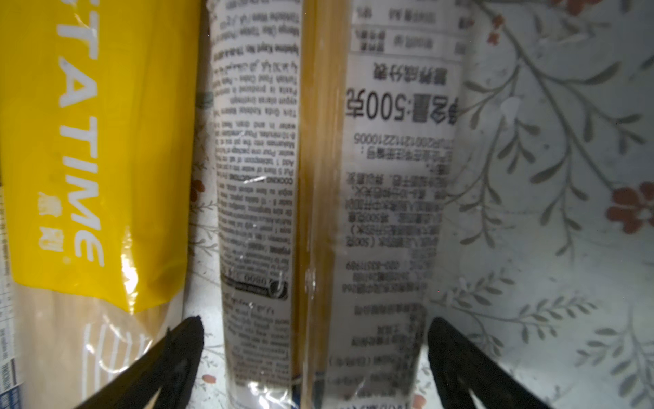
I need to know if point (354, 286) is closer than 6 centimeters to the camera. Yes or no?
No.
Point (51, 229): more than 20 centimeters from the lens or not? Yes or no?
No.
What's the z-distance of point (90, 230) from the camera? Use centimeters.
8.2
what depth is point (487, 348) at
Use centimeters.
10.7
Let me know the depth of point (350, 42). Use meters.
0.068
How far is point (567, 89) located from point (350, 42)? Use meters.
0.081
